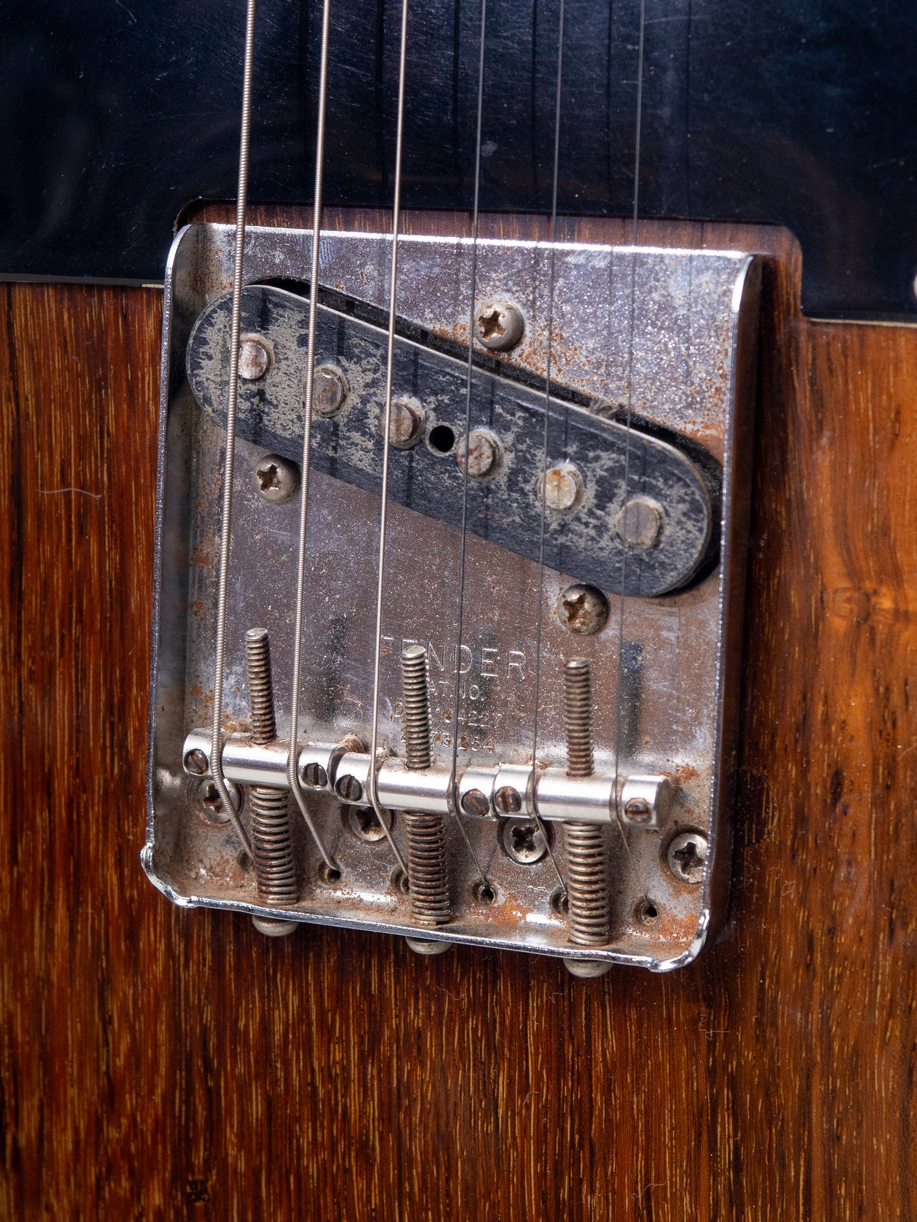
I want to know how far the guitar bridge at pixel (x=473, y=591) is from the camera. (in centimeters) 28.1
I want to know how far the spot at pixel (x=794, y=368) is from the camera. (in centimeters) 26.8
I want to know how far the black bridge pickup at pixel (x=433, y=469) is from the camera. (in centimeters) 27.9
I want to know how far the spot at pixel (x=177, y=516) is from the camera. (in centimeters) 29.5
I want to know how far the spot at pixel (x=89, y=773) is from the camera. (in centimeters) 31.1
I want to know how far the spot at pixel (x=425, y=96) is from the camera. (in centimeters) 27.8
